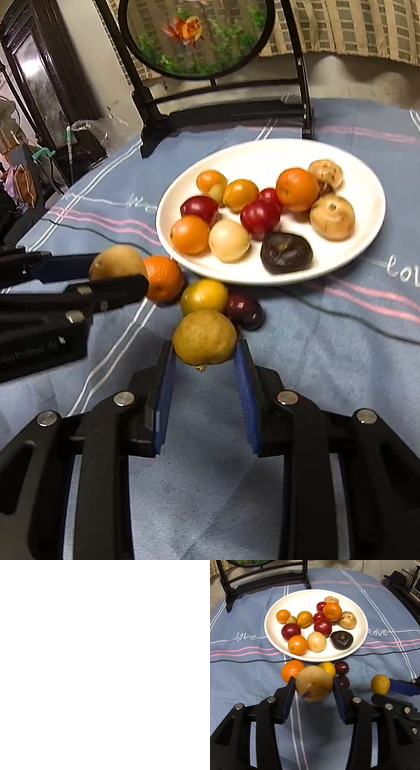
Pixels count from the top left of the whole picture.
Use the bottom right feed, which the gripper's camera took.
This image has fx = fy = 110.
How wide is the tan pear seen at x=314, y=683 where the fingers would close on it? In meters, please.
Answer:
0.039 m
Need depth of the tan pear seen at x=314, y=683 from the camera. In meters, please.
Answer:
0.102 m
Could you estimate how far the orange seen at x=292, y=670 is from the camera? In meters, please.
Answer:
0.176 m
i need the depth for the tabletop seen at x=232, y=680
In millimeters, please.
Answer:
190 mm
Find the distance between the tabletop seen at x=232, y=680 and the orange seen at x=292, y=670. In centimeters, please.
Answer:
14.8 cm
